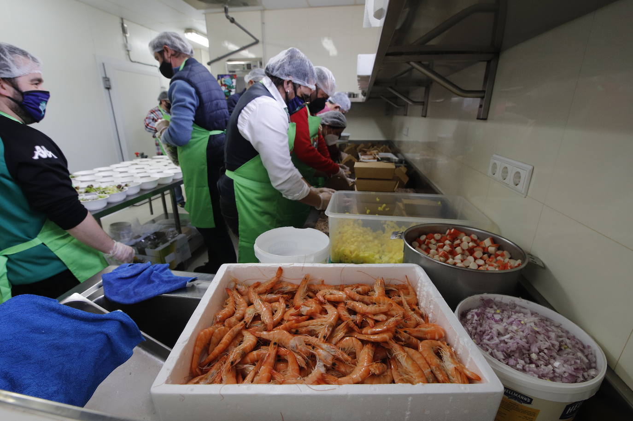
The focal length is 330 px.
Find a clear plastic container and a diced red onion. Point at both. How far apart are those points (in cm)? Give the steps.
Clear plastic container: at (389, 216), depth ~ 90.2 cm
Diced red onion: at (529, 342), depth ~ 52.6 cm
Difference across the image ~ 24.2 cm
Depth difference = 90.2 - 52.6 = 37.6 cm
Straight-line distance = sqrt(difference across the image**2 + depth difference**2) = sqrt(24.2**2 + 37.6**2) = 44.7 cm
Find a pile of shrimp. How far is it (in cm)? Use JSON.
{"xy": [323, 338], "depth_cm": 59.4}
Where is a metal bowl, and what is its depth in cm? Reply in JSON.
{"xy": [464, 277], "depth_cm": 64.4}
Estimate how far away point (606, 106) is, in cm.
55.4
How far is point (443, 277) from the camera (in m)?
0.672
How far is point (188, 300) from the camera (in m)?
0.787
